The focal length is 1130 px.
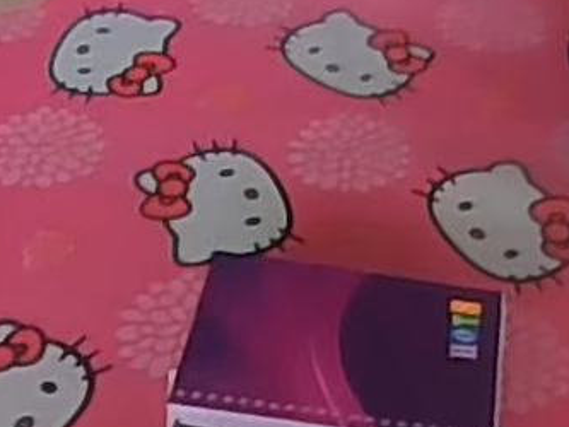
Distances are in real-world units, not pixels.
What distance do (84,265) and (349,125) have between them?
6.89 inches

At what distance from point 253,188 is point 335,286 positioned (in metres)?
0.14

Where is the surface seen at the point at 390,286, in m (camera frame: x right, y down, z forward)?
(0.047, 0.032, 0.502)

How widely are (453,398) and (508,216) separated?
171 mm

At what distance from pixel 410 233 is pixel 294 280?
0.12m

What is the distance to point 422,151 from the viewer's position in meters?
0.64

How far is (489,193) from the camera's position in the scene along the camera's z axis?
0.62 metres

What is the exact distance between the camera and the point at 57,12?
0.73 meters

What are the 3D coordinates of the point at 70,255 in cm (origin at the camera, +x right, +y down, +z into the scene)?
(-10.8, 2.0, 59.3)

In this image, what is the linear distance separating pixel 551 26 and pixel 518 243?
18.8 centimetres

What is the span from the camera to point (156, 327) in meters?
0.56

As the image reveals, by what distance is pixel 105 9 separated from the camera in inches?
28.95

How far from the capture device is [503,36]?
714mm

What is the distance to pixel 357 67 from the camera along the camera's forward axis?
0.70 metres

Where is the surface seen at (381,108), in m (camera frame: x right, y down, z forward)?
(0.058, -0.063, 0.673)

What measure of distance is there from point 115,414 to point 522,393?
0.19 m

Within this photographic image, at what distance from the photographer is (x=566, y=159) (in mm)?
636

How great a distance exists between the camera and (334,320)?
49.1 centimetres
